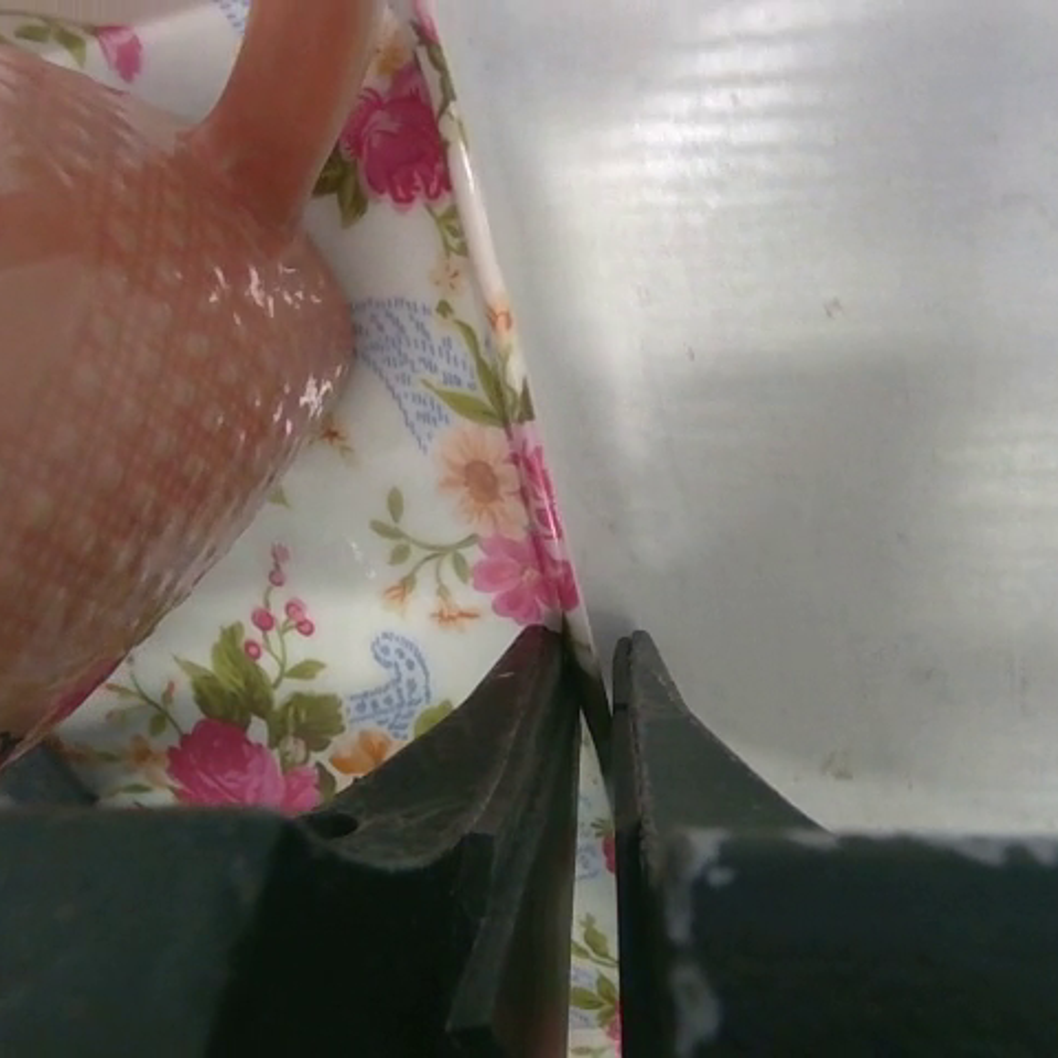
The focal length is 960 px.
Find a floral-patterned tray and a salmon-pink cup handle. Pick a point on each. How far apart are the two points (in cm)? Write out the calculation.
Floral-patterned tray: pixel (395, 567), depth ≈ 15.0 cm
Salmon-pink cup handle: pixel (265, 137), depth ≈ 11.0 cm
Gap across the image ≈ 5.1 cm
Depth gap = 15.0 − 11.0 = 4.0 cm
Straight-line distance = √(gap across the image² + depth gap²) = √(5.1² + 4.0²) = 6.5 cm
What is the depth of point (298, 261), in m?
0.118
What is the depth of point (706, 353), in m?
0.129
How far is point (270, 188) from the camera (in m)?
0.112
